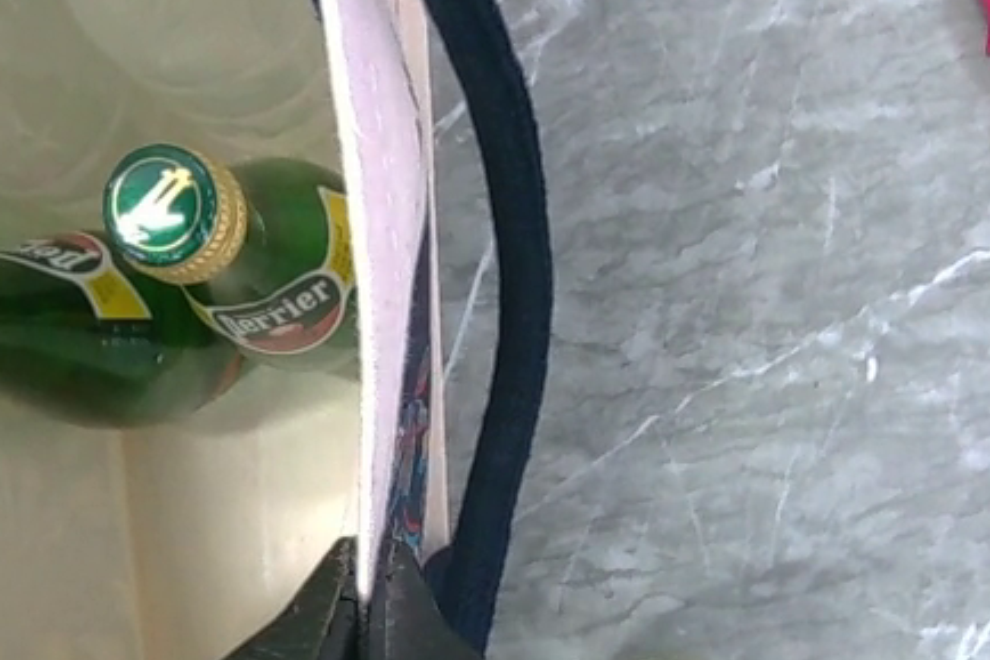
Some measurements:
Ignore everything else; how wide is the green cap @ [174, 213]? roughly 1 inch
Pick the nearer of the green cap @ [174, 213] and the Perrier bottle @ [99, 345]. the green cap
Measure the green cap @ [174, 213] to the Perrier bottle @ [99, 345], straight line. roughly 4 inches
